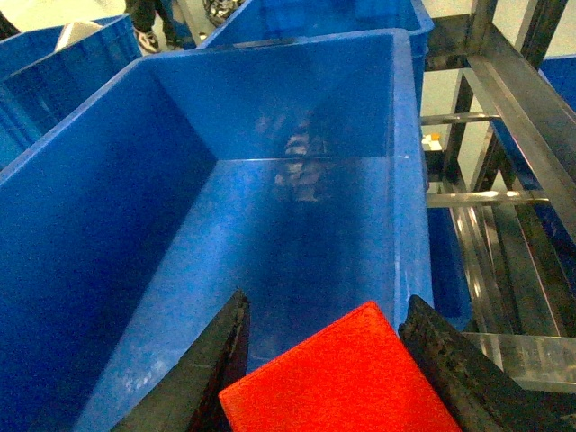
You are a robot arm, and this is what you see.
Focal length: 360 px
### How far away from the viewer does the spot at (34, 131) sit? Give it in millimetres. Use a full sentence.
From where the picture was taken, the spot at (34, 131) is about 636 millimeters away.

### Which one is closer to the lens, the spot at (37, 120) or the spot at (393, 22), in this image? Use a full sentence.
Of the spot at (37, 120) and the spot at (393, 22), nearest the camera position is the spot at (37, 120).

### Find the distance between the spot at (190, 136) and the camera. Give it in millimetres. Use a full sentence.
Along the camera's viewing axis, the spot at (190, 136) is 553 millimeters out.

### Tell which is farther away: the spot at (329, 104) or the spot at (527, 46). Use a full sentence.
Of the spot at (329, 104) and the spot at (527, 46), the more distant from the viewpoint is the spot at (527, 46).

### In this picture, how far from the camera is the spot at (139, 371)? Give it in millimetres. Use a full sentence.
The spot at (139, 371) sits 354 millimeters from the camera.

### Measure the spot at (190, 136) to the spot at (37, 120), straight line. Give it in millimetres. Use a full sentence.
The vector from the spot at (190, 136) to the spot at (37, 120) has a length of 309 millimeters.

